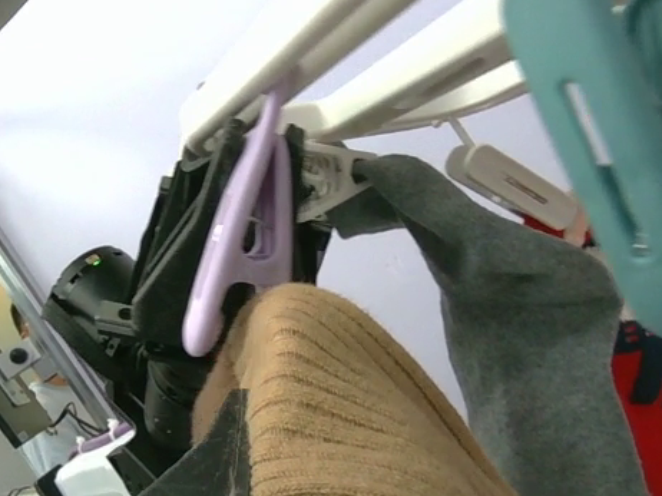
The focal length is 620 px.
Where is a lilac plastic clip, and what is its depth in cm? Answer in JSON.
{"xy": [250, 221], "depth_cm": 16.7}
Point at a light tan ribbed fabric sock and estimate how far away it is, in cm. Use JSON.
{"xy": [338, 407], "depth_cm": 9.7}
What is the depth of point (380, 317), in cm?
70.2
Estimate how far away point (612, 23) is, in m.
0.077
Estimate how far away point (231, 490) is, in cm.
8.5
